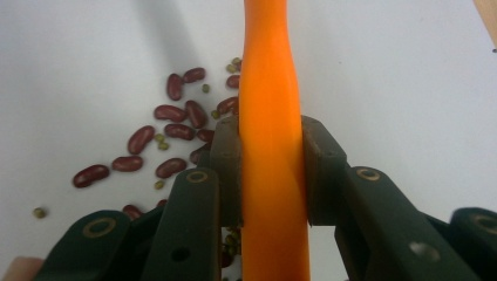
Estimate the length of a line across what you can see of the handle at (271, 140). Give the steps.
Physical span ≈ 1.9 cm
Edge pixels: (241, 141), (303, 139)
Span in the image = √((303 − 241)² + (141 − 139)²) = 62 px
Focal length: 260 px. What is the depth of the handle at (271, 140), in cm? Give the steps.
Depth = focal length × physical span ÷ span in the image = 260 × 1.9 ÷ 62 = 8.0 cm
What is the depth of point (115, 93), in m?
0.135
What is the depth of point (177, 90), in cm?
14.2
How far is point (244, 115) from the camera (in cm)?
7.7
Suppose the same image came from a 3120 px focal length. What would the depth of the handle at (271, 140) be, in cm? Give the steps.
Depth = focal length × physical span ÷ span in the image = 3120 × 1.9 ÷ 62 = 95.6 cm
